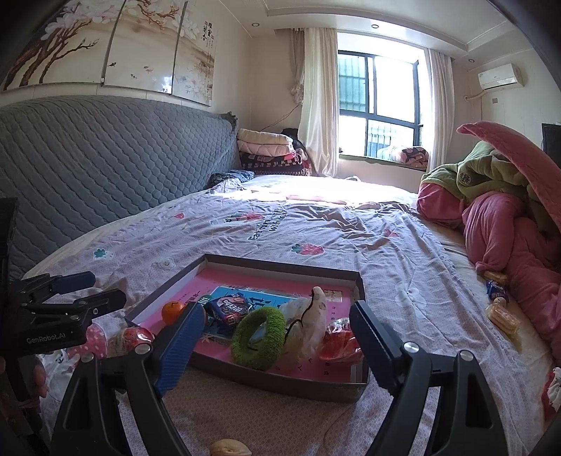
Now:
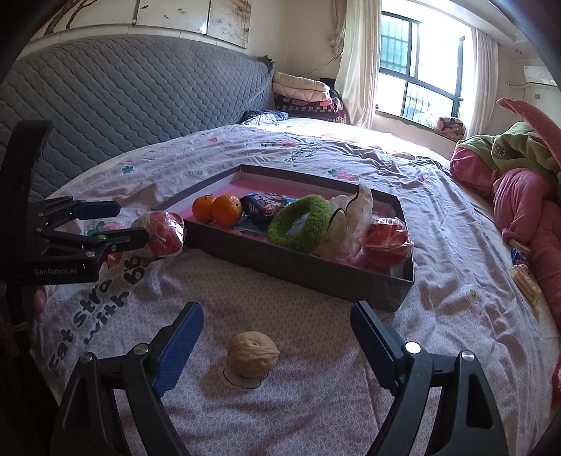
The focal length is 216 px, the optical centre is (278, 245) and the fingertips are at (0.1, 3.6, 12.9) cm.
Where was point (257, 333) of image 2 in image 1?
[231, 440]
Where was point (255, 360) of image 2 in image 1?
out of view
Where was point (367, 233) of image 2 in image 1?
[323, 341]
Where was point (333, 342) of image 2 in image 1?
[297, 439]
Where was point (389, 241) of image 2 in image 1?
[342, 351]
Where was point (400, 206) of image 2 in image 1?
[362, 283]
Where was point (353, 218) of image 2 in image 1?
[308, 329]
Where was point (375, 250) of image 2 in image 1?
[330, 361]
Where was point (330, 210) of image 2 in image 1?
[285, 322]
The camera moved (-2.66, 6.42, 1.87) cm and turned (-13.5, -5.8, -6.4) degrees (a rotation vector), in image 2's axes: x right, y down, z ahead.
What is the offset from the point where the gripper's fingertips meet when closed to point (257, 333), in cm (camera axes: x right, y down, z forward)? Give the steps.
Match in image 1: (231, 440)
Lens distortion: too large to triangulate
Depth by eye ≈ 13.8 cm
Right of the camera ≈ -1.4 cm
Down from the camera ≈ 5.9 cm
From the fingertips = (right, down, depth) - fingertips = (-1.4, 5.9, 13.8) - (0.1, 3.6, 12.9) = (-1.5, 2.3, 0.9) cm
If I closed now, would that point be between the fingertips? no
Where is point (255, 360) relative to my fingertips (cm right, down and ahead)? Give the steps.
Match in image 1: out of view, so can't triangulate
Depth by eye ≈ 12.1 cm
Right of the camera ≈ -1.4 cm
Down from the camera ≈ 7.1 cm
From the fingertips = (right, down, depth) - fingertips = (-1.4, 7.1, 12.1) - (0.1, 3.6, 12.9) = (-1.5, 3.5, -0.8) cm
If I closed now, would that point be between the fingertips? no
